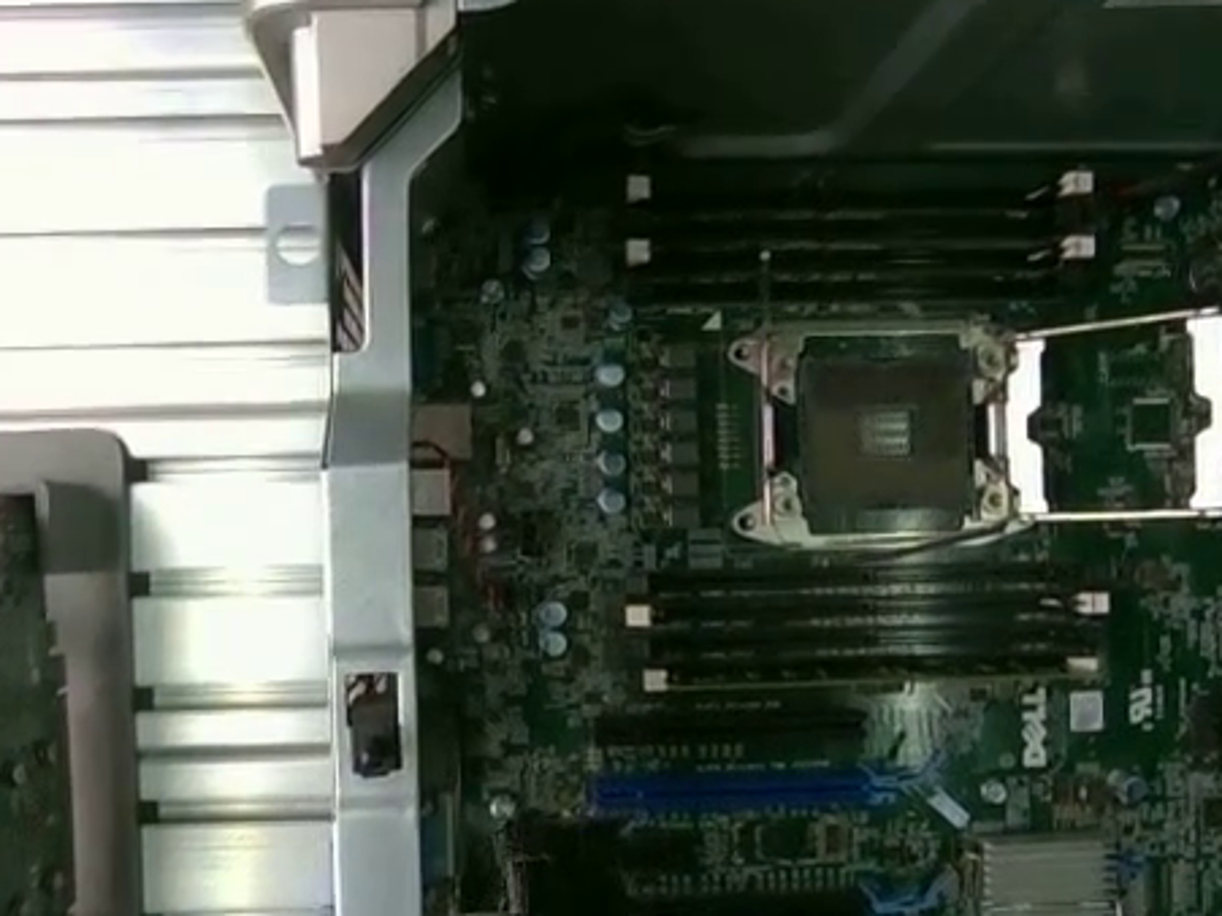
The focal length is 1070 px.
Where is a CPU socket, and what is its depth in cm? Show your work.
Position in the image: (881, 418)
Opposite edges: (761, 437), (1002, 433)
Apparent span = sqrt((1002 - 761)^2 + (437 - 433)^2) = 241 px
Physical span: about 8.0 cm
Depth = focal length * physical span / apparent span = 1070 * 8.0 / 241 = 35.5 cm
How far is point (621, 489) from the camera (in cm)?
35.2
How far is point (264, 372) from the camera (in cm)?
37.0
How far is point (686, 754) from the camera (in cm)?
35.3
